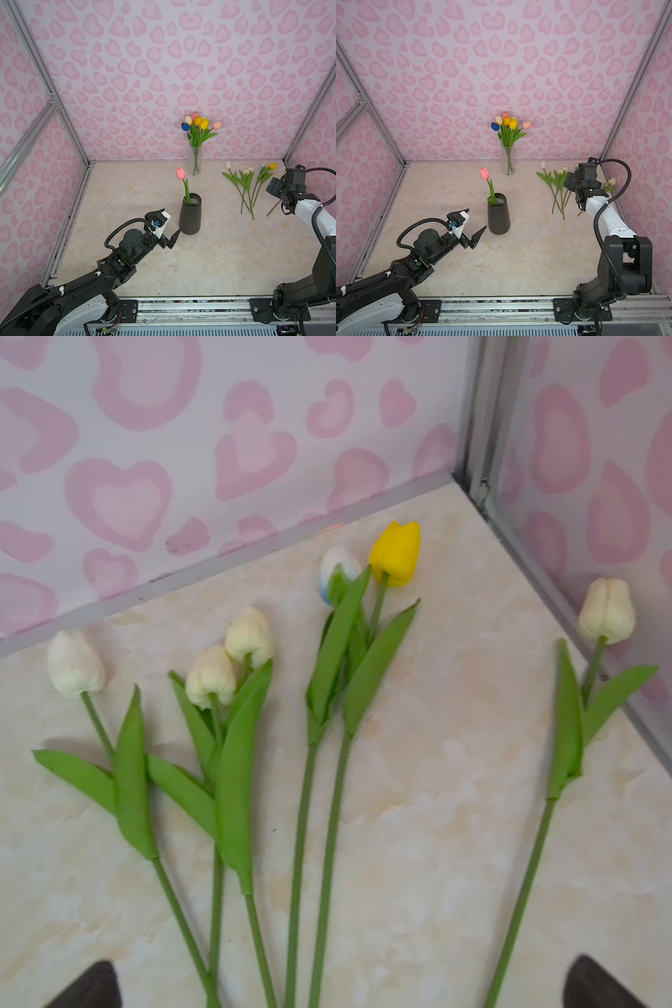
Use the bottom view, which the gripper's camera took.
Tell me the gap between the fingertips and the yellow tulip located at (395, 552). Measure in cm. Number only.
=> 29.1
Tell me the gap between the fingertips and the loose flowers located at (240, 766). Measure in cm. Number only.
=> 19.6
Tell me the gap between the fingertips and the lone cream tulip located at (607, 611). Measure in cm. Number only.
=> 31.1
